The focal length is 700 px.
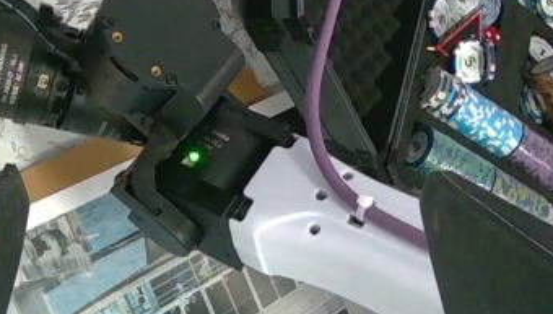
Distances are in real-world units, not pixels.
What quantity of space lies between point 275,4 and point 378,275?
0.485ft

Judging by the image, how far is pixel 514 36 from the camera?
2.102 feet

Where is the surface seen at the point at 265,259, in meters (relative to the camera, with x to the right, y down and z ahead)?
(-0.006, 0.051, 0.362)

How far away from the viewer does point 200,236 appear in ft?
1.233

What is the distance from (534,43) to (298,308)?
1.106 ft

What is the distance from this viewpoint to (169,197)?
14.37 inches

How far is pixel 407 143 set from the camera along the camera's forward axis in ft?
1.818

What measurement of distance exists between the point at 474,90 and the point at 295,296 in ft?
0.740

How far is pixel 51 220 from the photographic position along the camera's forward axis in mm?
444

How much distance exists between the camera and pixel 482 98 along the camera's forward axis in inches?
22.96

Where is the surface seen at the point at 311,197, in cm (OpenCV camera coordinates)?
(1.6, 1.9, 34.9)

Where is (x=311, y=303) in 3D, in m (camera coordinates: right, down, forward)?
(0.025, 0.108, 0.540)

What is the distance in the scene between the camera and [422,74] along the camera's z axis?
57.1cm

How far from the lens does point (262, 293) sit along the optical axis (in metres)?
0.518

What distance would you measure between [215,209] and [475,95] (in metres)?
0.311

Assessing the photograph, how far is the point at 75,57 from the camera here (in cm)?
35.0

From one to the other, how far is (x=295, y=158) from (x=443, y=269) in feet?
0.734

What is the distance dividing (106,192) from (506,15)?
396 mm
